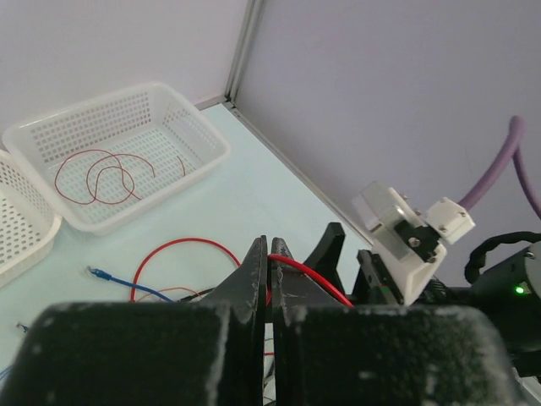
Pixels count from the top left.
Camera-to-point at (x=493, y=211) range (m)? 0.667 meters
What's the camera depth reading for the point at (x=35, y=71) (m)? 0.545 meters
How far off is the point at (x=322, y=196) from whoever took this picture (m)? 0.884 meters
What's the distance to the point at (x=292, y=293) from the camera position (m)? 0.085 meters
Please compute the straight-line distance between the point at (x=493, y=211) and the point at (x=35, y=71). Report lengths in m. 0.886 meters
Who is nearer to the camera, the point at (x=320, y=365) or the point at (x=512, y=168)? the point at (x=320, y=365)
